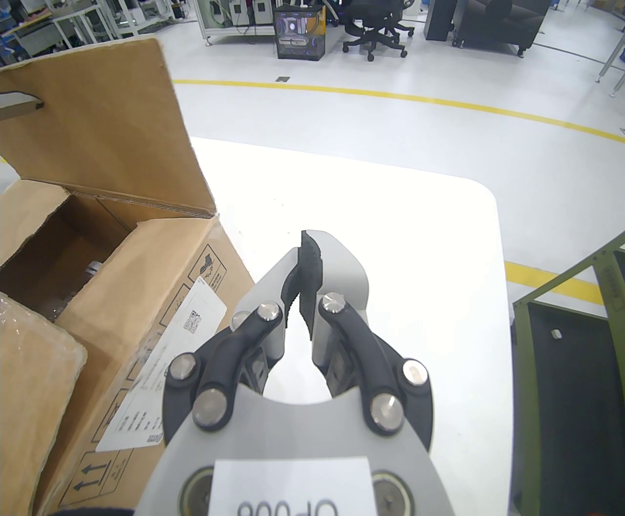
Along the camera's viewing axis, the spot at pixel (448, 475) is 0.21 m out.
From the camera's viewpoint, the closer of the spot at pixel (309, 49) and the spot at pixel (528, 477) is the spot at pixel (528, 477).
Between the spot at pixel (342, 79) and the spot at pixel (210, 19), the nearer to the camera turns out to be the spot at pixel (342, 79).
The spot at pixel (377, 290) sits 0.32 m from the camera.
